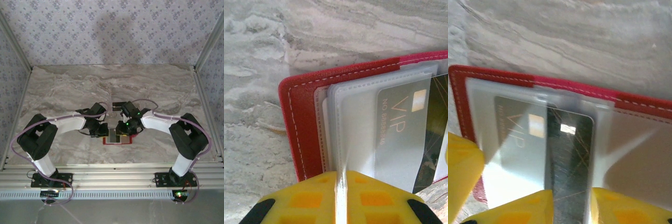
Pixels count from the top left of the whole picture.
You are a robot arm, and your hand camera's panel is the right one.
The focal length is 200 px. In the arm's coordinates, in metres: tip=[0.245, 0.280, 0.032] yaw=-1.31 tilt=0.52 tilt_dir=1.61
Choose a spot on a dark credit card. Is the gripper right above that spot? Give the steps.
Dark credit card: pixel (569, 153)
Spot straight below the gripper: (582, 184)
Gap right in the picture ≈ -0.007 m
Gap up in the picture ≈ 0.017 m
Picture right, in the arm's axes = (cos(yaw), sin(yaw)) = (cos(-1.31), sin(-1.31)) = (0.258, -0.966)
Picture up, in the arm's axes = (-sin(yaw), cos(yaw)) = (0.966, 0.258)
Move = gap right · picture right + gap up · picture up = -0.007 · (0.258, -0.966) + 0.017 · (0.966, 0.258) = (0.015, 0.011) m
Goal = tip + move = (0.245, 0.280) + (0.015, 0.011) = (0.260, 0.291) m
Distance to move = √(0.015² + 0.011²) = 0.019 m
Lined up (within 0.02 m)? 0.019 < 0.02, so yes
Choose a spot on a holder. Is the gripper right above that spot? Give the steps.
Holder: pixel (662, 105)
Spot straight below the gripper: (582, 184)
Gap right in the picture ≈ 0.032 m
Gap up in the picture ≈ 0.044 m
Picture right, in the arm's axes = (cos(yaw), sin(yaw)) = (cos(-1.31), sin(-1.31)) = (0.258, -0.966)
Picture up, in the arm's axes = (-sin(yaw), cos(yaw)) = (0.966, 0.258)
Move = gap right · picture right + gap up · picture up = 0.032 · (0.258, -0.966) + 0.044 · (0.966, 0.258) = (0.051, -0.020) m
Goal = tip + move = (0.245, 0.280) + (0.051, -0.020) = (0.296, 0.260) m
Distance to move = √(0.051² + (-0.020)²) = 0.055 m
Lined up (within 0.02 m)? 0.055 ≥ 0.02, so no
